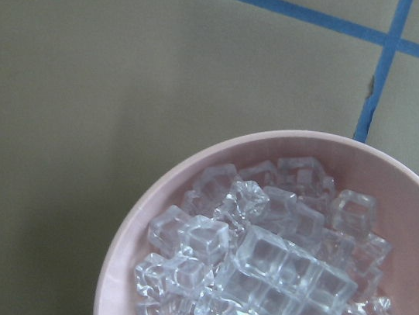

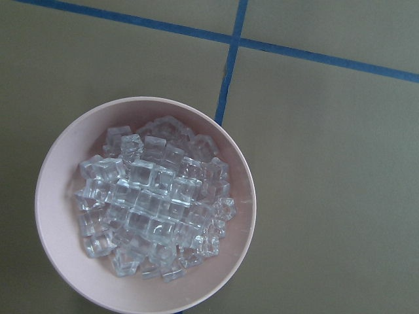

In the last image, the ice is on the left.
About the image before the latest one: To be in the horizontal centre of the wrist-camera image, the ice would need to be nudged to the left.
